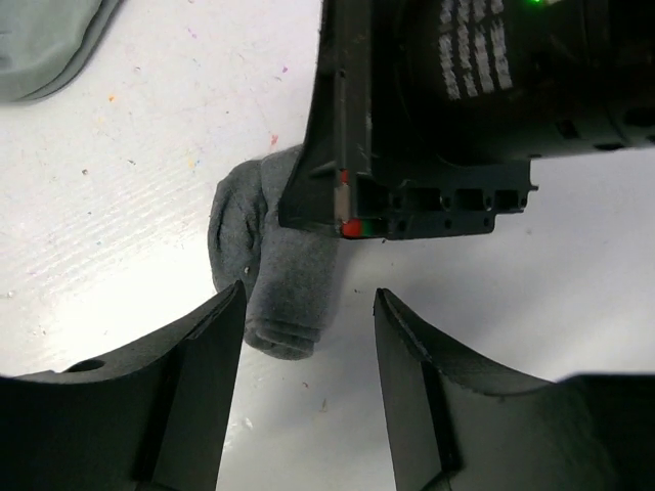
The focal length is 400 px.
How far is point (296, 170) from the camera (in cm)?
17.8
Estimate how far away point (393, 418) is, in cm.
10.8
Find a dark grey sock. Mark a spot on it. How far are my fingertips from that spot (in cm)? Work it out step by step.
Where the fingertips would meet: pixel (310, 295), depth: about 14.9 cm
Dark grey sock: pixel (290, 280), depth: about 18.3 cm
Forward = object depth - fingertip depth = 18.3 - 14.9 = 3.4 cm
Right of the fingertips: about -1.0 cm
Down from the fingertips: about -0.3 cm
Straight-line distance = sqrt(forward^2 + right^2 + down^2) = sqrt(3.4^2 + (-1.0)^2 + (-0.3)^2) = 3.6 cm
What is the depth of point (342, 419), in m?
0.211
